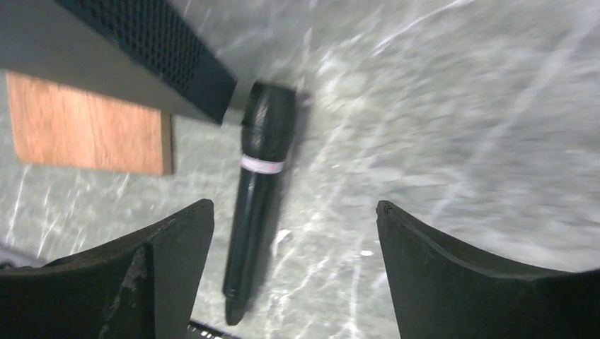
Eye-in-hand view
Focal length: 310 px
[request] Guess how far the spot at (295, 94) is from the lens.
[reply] 24.6 centimetres
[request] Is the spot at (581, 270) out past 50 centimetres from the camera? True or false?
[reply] false
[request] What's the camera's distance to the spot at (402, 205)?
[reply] 25.6 centimetres
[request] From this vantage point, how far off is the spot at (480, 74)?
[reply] 22.5 centimetres
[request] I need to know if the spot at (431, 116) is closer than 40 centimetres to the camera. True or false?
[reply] true
